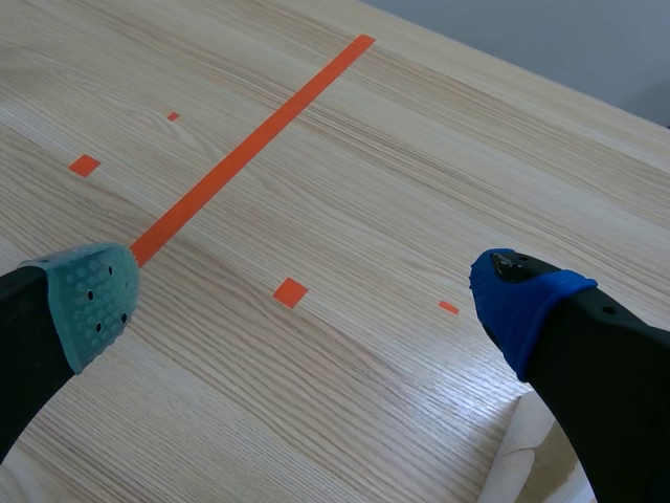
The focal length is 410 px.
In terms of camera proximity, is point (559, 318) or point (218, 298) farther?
point (218, 298)

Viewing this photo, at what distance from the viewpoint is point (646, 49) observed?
109.9cm

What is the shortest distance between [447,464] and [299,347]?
0.119m

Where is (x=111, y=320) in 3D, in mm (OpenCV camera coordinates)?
(-56, 17, 100)

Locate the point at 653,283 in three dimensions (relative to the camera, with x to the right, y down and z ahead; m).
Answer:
(0.262, 0.028, 0.339)

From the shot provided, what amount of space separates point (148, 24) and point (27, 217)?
0.271 metres

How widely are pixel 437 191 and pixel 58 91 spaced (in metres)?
0.373

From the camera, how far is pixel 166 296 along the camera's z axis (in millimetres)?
292

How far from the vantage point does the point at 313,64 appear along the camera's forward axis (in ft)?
1.466

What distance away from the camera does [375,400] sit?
10.56 inches

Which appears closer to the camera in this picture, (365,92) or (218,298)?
(218,298)

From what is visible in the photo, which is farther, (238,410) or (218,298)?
(218,298)

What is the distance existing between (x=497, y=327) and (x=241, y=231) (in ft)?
0.843

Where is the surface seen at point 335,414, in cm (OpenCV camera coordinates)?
(-0.4, 10.5, 26.2)

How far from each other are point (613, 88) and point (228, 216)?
1.336 metres

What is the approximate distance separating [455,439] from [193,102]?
0.371m

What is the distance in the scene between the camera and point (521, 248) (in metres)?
0.344

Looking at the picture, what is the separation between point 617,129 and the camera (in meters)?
0.437

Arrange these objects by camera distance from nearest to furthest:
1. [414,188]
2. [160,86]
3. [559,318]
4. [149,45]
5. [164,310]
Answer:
1. [559,318]
2. [164,310]
3. [414,188]
4. [160,86]
5. [149,45]

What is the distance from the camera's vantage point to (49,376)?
0.085 metres

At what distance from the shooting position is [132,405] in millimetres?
253

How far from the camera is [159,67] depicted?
42.0 cm

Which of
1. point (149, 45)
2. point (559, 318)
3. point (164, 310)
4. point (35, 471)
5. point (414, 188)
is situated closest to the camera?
point (559, 318)
